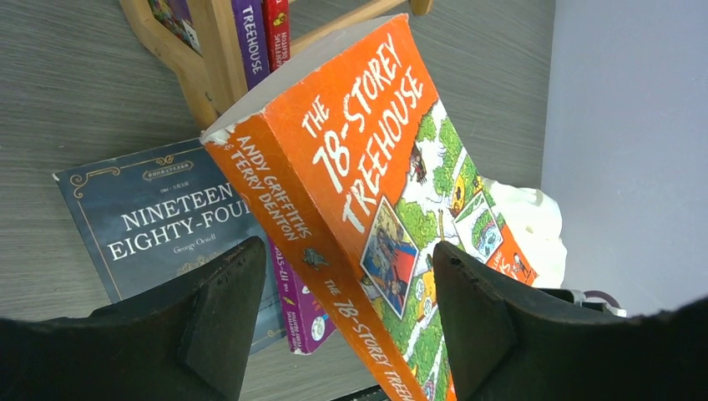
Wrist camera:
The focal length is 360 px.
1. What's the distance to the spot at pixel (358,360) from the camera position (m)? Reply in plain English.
It's about 0.487 m away.
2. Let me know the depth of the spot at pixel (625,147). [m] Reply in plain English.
It's 0.647 m away.
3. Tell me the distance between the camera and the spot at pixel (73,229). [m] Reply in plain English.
Looks like 0.298 m.
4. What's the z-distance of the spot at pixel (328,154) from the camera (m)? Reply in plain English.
Approximately 0.127 m.
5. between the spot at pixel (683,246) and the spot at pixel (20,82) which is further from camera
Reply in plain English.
The more distant is the spot at pixel (683,246).
